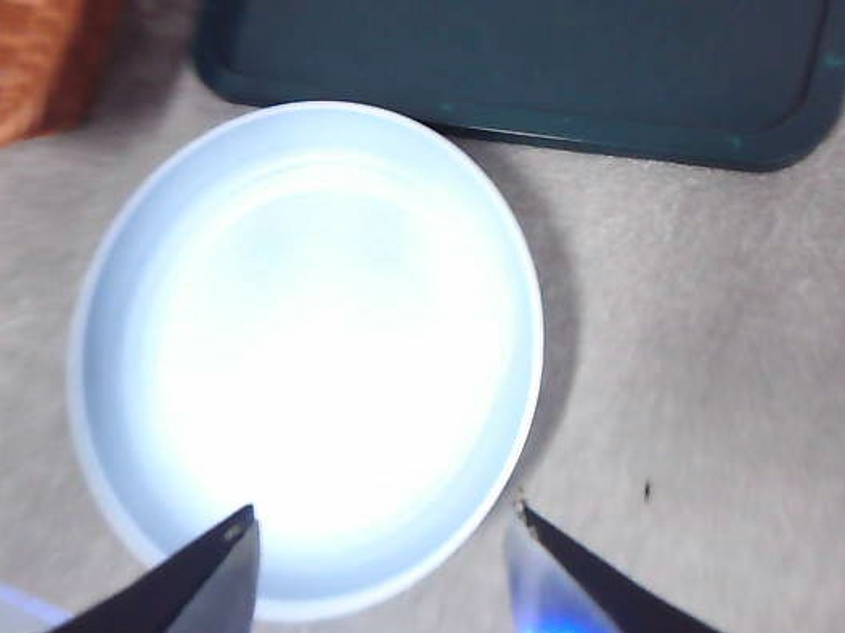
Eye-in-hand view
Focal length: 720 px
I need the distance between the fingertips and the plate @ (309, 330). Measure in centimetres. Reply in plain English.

From the fingertips, the distance to the plate @ (309, 330) comes to 19.2 cm.

